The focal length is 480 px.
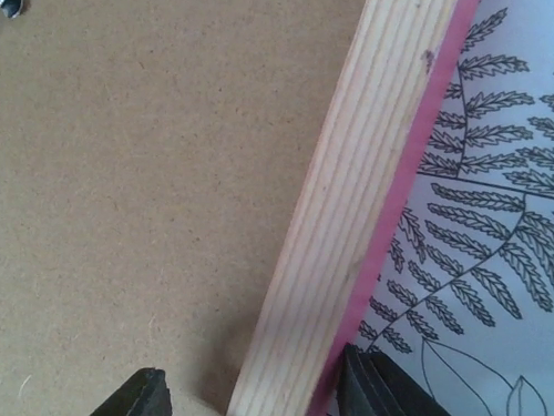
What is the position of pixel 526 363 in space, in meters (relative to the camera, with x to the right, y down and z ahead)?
(0.045, 0.028, 0.087)

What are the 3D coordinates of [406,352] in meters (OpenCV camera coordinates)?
(0.026, 0.029, 0.095)

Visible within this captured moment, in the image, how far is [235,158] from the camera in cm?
10.1

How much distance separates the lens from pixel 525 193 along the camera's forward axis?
0.088 meters

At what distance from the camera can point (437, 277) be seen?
0.093 meters

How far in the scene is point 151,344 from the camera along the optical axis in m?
0.107

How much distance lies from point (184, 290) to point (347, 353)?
0.124 ft

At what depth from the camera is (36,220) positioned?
0.122 metres

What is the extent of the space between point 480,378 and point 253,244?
50 mm

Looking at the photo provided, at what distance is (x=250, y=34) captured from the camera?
0.328 ft

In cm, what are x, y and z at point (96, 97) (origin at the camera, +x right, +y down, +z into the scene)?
(-4.5, -2.7, 11.5)

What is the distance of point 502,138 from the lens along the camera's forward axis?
90 millimetres

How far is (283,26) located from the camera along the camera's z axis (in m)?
0.097

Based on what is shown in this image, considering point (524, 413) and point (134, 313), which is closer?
point (524, 413)

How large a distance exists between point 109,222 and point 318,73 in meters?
0.060

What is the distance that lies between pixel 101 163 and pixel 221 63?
39 millimetres

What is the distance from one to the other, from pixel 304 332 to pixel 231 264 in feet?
0.078

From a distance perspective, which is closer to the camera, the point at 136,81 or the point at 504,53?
the point at 504,53

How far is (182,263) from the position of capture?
0.343ft

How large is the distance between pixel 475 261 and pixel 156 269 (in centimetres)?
6.7
